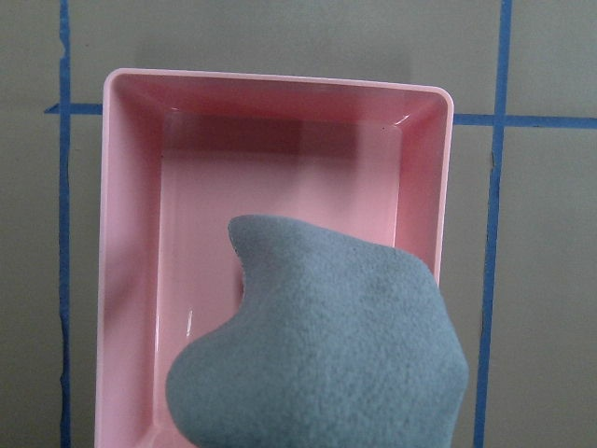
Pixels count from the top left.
1. When you look at this photo, can you tell me which of the two, the spot at pixel (302, 213) or the spot at pixel (431, 112), is positioned farther away from the camera that took it?
spot at pixel (302, 213)
2. Estimate how far from the lens the spot at pixel (213, 184) is. Use m.
0.406
3. Tell me the distance between the camera and the spot at pixel (154, 278). Use m.
0.403
